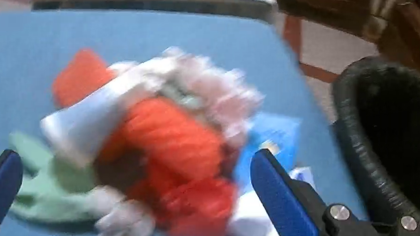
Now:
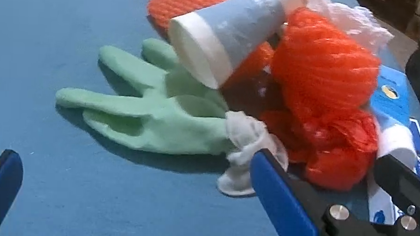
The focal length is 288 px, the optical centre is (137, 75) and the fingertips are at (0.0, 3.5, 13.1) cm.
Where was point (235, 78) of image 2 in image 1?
[104, 159]
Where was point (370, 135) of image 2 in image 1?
[225, 202]
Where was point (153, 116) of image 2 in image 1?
[39, 194]
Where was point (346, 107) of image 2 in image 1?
[194, 182]
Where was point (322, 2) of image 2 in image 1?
[184, 78]
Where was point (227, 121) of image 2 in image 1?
[87, 198]
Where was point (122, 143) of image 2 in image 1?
[20, 214]
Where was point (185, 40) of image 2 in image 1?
[51, 137]
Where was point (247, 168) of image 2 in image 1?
[115, 231]
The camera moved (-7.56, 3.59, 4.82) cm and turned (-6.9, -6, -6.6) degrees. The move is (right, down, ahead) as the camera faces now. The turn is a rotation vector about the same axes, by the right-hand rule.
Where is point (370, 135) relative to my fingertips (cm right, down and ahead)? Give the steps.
In image 1: (225, 202)
Lens distortion: too large to triangulate
Depth ≈ 13.3 cm
Right of the camera ≈ 14.6 cm
Down from the camera ≈ 3.8 cm
From the fingertips = (right, down, depth) - fingertips = (14.6, 3.8, 13.3) - (0.0, 3.5, 13.1) = (14.6, 0.3, 0.2) cm
Would the fingertips close on that exact spot? no
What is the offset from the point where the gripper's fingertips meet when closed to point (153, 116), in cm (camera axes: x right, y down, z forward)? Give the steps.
In image 1: (39, 194)
Lens distortion: too large to triangulate
Depth ≈ 17.5 cm
Right of the camera = (x - centre x) * depth / focal length = (153 - 137) * 17.5 / 288 = 1.0 cm
Down from the camera = (y - centre y) * depth / focal length = (116 - 75) * 17.5 / 288 = 2.5 cm
From the fingertips = (right, down, depth) - fingertips = (1.0, 2.5, 17.5) - (0.0, 3.5, 13.1) = (1.0, -1.0, 4.4) cm
Would the fingertips close on that exact spot? no
